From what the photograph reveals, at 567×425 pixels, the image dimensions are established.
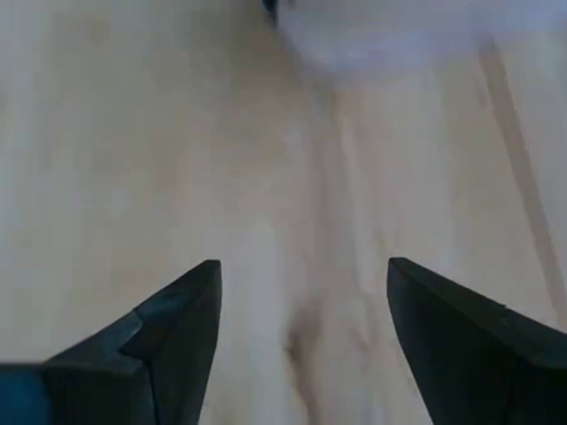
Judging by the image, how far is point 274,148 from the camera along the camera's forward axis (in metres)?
0.200

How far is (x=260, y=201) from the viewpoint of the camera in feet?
0.616

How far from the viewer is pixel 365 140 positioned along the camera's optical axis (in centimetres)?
21.1

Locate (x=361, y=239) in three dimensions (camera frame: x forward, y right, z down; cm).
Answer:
(18.9, 3.6, 1.2)

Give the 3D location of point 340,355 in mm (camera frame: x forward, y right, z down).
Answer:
(168, 24, 60)

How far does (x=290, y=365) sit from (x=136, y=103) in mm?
144

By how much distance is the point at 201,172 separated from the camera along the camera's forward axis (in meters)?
0.189

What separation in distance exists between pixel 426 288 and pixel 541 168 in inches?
7.11

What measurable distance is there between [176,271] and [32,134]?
9.6cm

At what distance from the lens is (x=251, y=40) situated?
22.4cm

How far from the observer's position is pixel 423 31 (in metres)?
0.247

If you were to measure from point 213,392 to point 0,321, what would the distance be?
0.088 metres

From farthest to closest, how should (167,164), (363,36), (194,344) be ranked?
(363,36), (167,164), (194,344)

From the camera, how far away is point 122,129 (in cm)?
19.0

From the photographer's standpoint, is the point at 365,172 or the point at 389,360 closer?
the point at 389,360

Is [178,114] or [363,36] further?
[363,36]

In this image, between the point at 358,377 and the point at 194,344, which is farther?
the point at 358,377

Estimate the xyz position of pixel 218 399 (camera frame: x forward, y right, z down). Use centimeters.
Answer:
(15.4, -2.6, 7.3)

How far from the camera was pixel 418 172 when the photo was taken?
0.208 meters

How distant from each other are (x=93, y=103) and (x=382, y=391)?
7.39 inches

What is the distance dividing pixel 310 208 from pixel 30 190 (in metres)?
0.127

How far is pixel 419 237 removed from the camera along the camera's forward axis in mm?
195

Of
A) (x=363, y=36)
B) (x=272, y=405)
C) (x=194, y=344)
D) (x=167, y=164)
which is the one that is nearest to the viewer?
(x=194, y=344)
